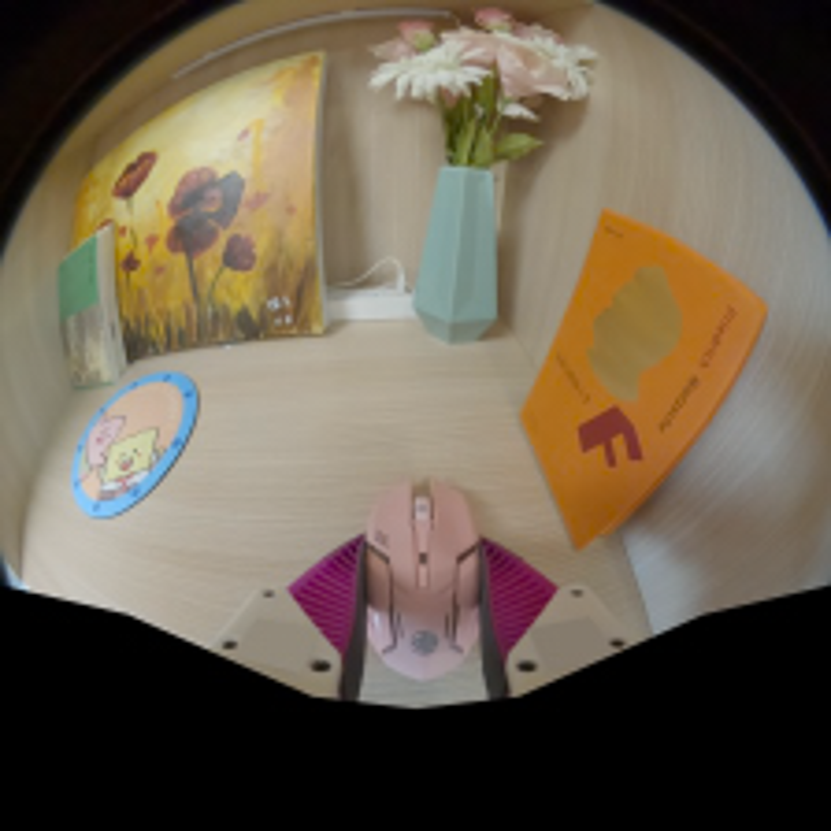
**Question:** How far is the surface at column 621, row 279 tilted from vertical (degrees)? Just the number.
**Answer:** 7

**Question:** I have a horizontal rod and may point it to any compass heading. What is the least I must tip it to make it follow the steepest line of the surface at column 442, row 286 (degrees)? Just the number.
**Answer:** 82

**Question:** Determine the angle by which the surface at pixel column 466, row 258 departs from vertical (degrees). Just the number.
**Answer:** 7

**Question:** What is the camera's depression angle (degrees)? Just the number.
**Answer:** 44

